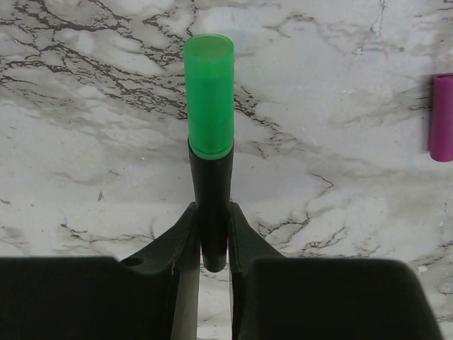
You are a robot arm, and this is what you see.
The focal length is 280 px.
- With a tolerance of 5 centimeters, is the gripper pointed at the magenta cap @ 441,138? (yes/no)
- No.
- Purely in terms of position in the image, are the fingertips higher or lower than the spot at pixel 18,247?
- Higher.
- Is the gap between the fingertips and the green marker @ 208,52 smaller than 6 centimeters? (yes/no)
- No.
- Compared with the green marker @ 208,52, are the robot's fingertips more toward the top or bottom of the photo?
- Bottom.
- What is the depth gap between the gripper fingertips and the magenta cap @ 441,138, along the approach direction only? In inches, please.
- Roughly 0.5 inches.
